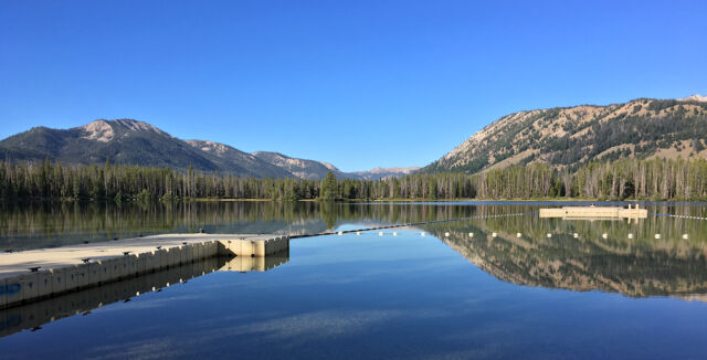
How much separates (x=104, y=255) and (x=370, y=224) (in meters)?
42.3

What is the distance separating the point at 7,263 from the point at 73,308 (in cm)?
669

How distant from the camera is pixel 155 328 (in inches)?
666

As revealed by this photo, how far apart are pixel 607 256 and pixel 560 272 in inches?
318

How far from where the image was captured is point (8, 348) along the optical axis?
14.5 metres

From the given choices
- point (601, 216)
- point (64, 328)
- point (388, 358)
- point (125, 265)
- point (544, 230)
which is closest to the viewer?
point (388, 358)

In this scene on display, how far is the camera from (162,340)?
1566cm

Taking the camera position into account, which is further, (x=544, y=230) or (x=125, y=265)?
(x=544, y=230)

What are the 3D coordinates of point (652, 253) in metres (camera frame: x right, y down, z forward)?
(22.41, 5.51, 35.50)

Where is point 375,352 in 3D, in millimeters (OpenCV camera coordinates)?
(662, 5315, 14555)

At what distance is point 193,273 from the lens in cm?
2756

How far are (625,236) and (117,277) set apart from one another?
44803 mm

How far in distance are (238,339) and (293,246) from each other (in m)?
24.6

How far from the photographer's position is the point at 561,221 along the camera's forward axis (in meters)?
67.6

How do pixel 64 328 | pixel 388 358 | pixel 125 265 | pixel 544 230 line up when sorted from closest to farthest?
pixel 388 358 → pixel 64 328 → pixel 125 265 → pixel 544 230

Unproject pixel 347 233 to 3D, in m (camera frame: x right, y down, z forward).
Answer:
(-0.66, 5.83, 51.53)

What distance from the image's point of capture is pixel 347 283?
998 inches

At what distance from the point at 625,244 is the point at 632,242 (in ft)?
6.85

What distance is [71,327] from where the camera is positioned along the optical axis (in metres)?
16.8

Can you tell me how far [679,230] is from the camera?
173 feet

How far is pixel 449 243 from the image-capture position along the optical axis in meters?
42.7

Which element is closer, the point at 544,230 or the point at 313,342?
the point at 313,342

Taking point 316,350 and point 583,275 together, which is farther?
point 583,275
